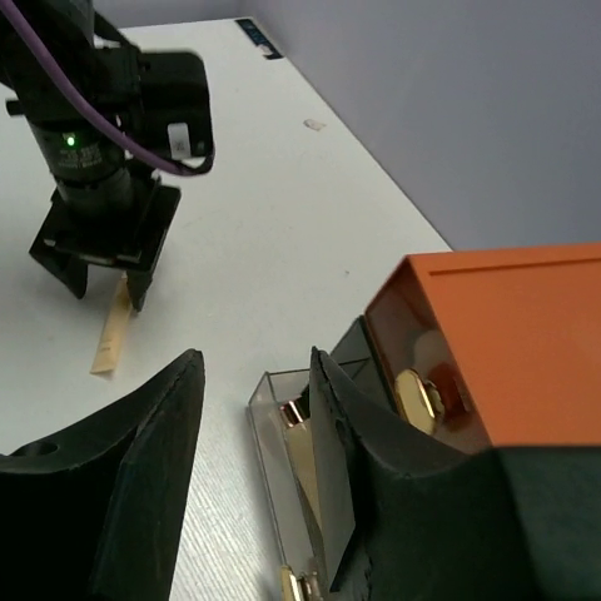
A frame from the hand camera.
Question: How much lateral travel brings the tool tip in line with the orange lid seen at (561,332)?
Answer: Right 17.7 cm

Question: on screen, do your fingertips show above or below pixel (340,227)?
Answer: Below

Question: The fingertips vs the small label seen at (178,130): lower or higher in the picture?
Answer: Lower

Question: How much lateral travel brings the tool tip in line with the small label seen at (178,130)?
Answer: Left 6.2 cm

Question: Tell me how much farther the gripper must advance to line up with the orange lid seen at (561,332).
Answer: 9.4 cm

